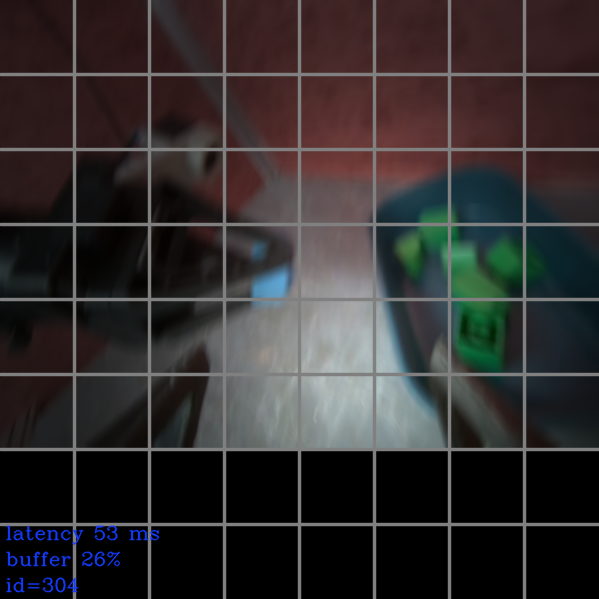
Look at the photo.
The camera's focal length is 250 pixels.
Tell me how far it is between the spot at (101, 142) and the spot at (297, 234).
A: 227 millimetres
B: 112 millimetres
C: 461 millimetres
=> C: 461 millimetres
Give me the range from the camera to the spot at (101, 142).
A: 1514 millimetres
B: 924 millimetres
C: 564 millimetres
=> C: 564 millimetres
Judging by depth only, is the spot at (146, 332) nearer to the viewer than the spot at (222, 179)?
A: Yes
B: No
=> A: Yes
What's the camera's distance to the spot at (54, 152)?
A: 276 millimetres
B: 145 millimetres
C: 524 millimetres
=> C: 524 millimetres
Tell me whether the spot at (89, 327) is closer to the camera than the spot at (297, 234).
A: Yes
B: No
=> A: Yes
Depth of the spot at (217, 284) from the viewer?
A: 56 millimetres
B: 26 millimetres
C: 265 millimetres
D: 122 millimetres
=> D: 122 millimetres
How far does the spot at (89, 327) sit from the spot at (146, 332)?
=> 23 millimetres
